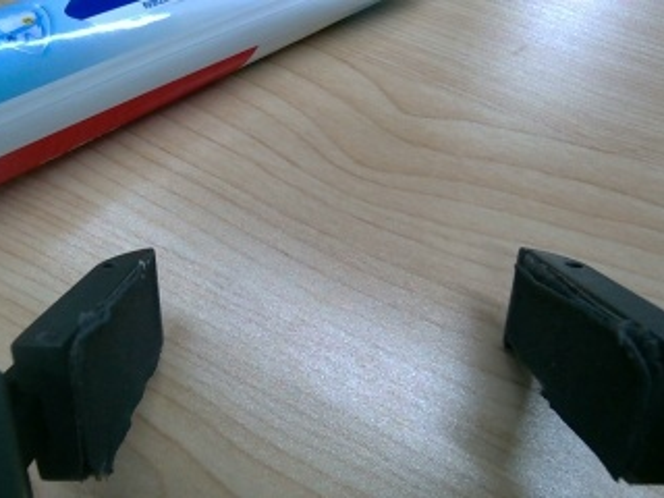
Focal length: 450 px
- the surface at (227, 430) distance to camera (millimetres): 94
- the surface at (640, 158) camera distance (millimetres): 137
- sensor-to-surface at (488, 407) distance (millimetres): 100
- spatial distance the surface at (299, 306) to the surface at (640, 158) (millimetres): 108
